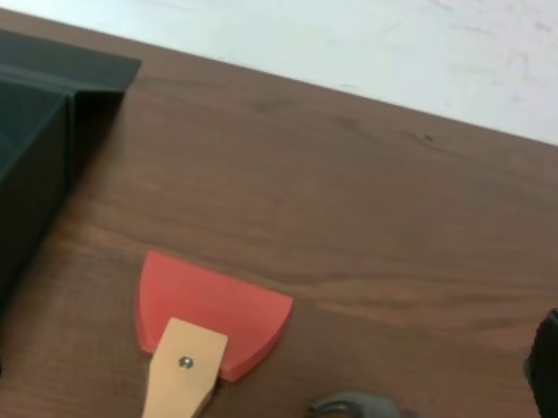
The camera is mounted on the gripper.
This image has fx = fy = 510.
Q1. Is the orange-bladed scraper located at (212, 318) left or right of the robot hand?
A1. Left, no doubt.

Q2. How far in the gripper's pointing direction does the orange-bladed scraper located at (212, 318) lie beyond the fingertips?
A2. I'd say 0.159 m.

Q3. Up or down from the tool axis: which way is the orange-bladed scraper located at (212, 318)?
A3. Move the gripper down.

